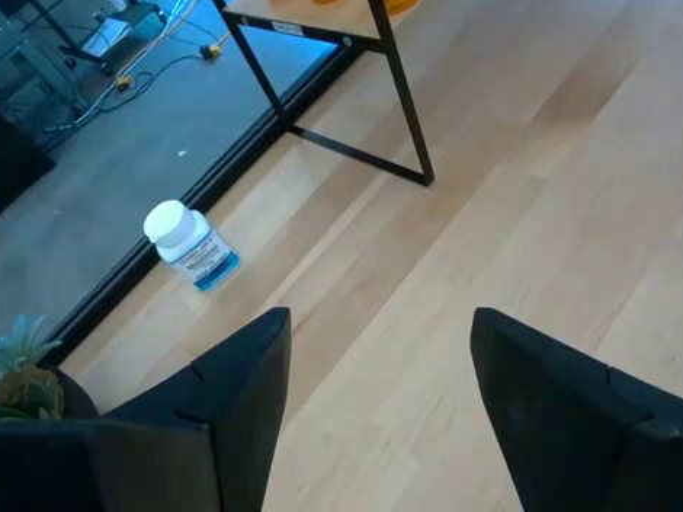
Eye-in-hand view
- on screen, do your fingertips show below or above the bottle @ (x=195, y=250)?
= below
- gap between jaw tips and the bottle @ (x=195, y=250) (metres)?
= 0.328
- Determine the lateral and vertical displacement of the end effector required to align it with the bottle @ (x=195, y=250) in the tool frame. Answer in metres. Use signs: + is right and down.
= -0.134, 0.081
